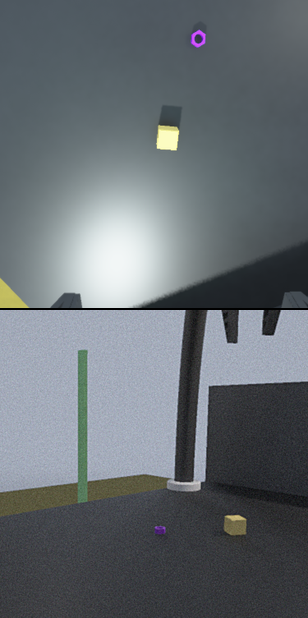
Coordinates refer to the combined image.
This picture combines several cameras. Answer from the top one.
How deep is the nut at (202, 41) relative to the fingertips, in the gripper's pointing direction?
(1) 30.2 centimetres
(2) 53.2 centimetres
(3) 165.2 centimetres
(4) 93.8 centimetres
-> 1
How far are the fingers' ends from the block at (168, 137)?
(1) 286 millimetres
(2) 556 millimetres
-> 1
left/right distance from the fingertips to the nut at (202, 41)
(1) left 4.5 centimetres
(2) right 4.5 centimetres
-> 2
